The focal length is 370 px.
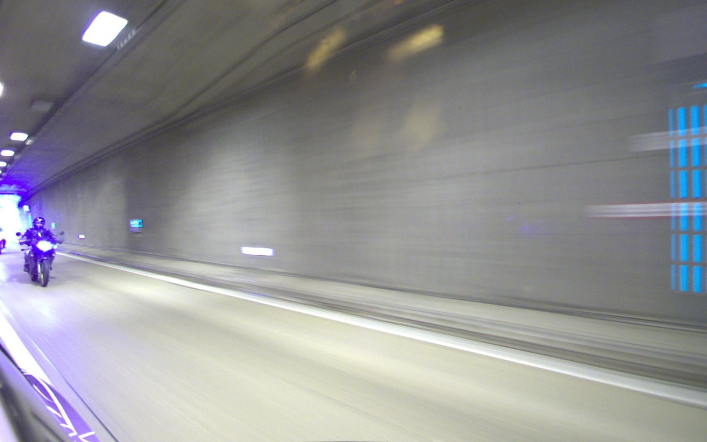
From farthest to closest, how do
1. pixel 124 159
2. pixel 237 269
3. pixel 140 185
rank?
pixel 124 159
pixel 140 185
pixel 237 269

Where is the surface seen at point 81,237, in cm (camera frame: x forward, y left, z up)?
(2363, 1717, -109)

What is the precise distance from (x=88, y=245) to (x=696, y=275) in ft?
87.9

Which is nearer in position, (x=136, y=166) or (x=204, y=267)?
(x=204, y=267)

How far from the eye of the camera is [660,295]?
173 inches

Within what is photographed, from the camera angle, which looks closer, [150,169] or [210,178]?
[210,178]

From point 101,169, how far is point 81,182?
483 centimetres

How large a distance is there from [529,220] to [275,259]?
6147 millimetres

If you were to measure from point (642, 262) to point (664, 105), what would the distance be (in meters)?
1.84

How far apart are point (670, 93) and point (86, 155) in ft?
75.5

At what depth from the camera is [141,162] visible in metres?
15.5

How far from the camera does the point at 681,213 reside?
169 inches

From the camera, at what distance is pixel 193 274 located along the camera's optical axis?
10.6 meters

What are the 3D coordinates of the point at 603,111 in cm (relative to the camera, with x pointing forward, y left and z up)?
(476, -331, 136)

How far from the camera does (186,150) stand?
41.4ft

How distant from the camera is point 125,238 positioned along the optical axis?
17.4m

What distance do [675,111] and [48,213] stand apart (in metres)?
41.3

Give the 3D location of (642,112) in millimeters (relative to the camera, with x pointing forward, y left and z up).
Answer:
(4450, -3564, 1262)

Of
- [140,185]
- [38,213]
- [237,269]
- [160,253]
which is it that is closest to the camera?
[237,269]

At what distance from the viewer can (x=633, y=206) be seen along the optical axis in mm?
4565

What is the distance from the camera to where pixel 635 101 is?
4.54m

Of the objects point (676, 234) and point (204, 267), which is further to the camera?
point (204, 267)

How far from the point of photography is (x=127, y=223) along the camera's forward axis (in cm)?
1712
